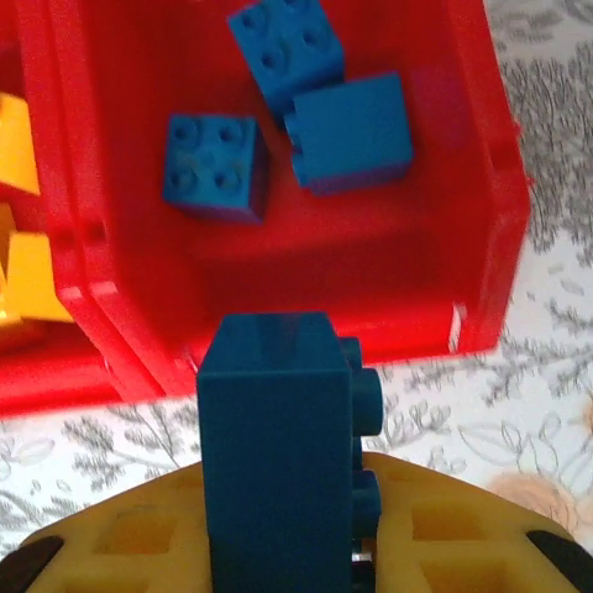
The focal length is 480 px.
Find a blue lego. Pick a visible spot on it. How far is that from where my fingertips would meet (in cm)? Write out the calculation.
Where the fingertips would meet: at (292, 479), depth ≈ 9.3 cm
Blue lego: at (287, 40), depth ≈ 16.6 cm
Ahead = object depth − fingertip depth = 16.6 − 9.3 = 7.3 cm
Right of the fingertips ≈ -0.1 cm
Down from the fingertips ≈ -12.4 cm
Total distance = √(ahead² + right² + down²) = √(7.3² + (-0.1)² + (-12.4)²) = 14.4 cm
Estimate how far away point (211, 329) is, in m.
0.173
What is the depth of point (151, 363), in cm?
16.2
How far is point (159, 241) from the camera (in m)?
0.167
